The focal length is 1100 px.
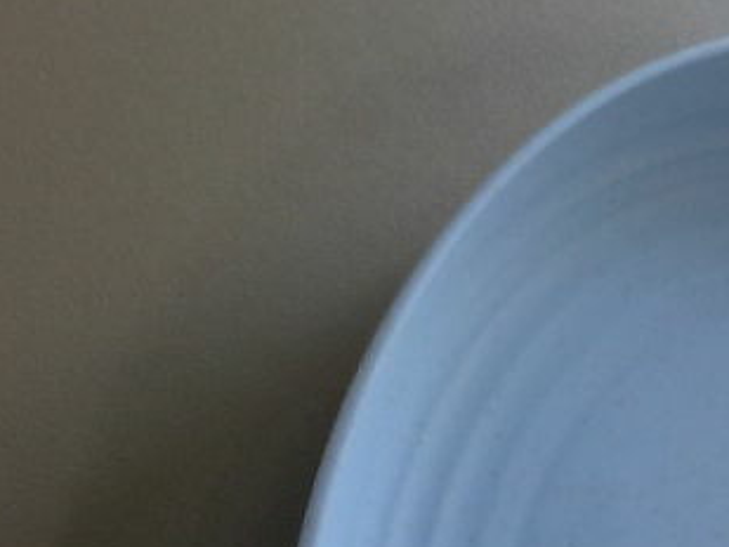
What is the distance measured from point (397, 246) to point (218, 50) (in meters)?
0.046

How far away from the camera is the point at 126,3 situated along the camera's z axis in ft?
0.592

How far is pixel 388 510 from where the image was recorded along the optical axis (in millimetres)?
165

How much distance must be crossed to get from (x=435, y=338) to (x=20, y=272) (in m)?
0.064

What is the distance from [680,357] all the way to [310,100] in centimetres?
8.2

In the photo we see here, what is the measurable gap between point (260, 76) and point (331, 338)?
0.153ft

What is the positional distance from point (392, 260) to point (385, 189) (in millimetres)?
13

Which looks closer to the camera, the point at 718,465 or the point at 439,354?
the point at 439,354

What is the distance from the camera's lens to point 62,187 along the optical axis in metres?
0.172

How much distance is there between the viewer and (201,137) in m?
0.182

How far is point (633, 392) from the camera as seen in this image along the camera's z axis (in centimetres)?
19.9

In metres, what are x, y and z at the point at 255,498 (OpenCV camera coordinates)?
(-0.017, 0.035, 0.176)

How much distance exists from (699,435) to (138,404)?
0.330 feet

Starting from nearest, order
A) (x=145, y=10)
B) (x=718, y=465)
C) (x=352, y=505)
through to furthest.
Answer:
(x=352, y=505)
(x=145, y=10)
(x=718, y=465)

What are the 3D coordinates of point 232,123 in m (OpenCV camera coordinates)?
(-0.022, -0.025, 0.184)

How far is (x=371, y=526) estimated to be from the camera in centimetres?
16.2

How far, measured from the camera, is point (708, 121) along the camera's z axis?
0.644ft

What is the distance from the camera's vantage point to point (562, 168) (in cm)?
18.0

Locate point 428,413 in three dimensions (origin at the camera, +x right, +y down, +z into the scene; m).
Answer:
(0.010, 0.021, 0.171)

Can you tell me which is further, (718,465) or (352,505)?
(718,465)

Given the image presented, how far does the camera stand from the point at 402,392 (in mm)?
165

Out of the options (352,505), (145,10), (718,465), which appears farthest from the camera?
(718,465)

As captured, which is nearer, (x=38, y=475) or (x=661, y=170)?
(x=38, y=475)
